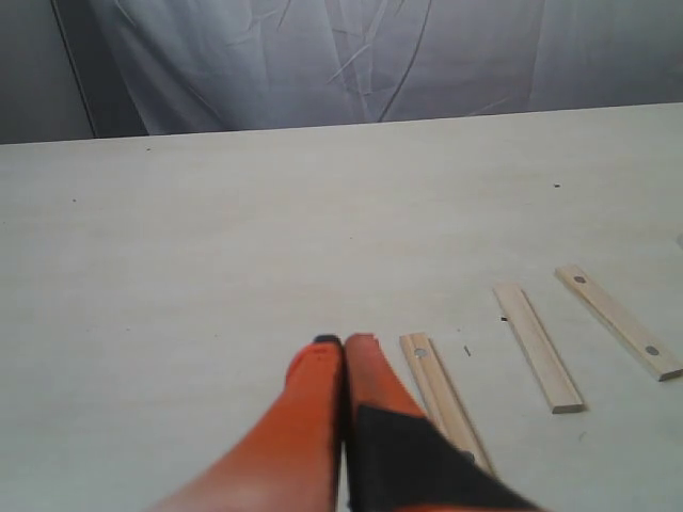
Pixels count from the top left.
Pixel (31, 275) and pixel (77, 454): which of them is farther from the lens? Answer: The more distant is pixel (31, 275).
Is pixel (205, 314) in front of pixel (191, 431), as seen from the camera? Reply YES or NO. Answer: NO
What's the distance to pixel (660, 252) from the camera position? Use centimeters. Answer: Somewhere near 43.6 cm.
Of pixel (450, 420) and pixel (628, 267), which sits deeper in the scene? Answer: Pixel (628, 267) is farther.
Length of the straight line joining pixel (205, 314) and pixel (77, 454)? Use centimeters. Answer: It's about 12.0 cm.
